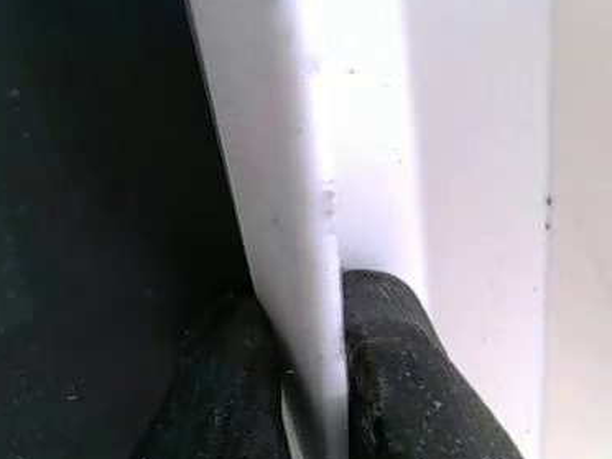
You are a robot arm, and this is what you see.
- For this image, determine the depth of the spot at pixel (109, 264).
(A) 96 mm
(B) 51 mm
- (A)
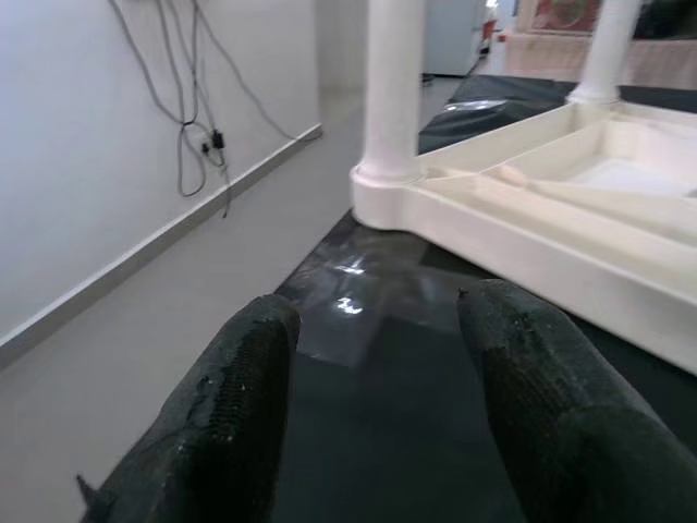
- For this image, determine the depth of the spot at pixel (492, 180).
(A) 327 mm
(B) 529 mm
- (A)
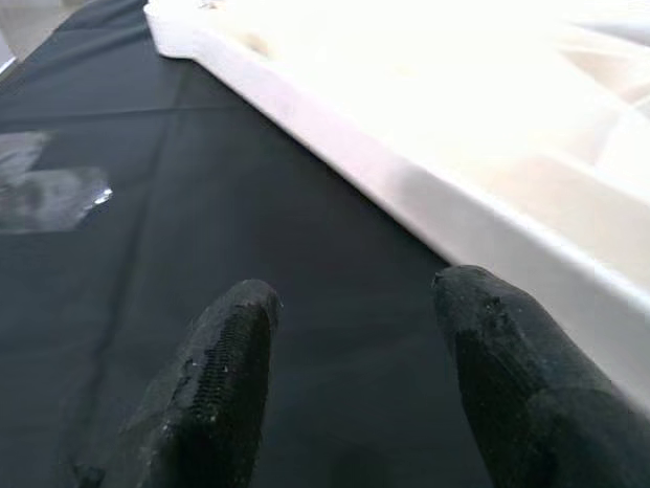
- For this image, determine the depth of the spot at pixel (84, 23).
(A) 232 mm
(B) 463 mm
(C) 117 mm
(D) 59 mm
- (B)
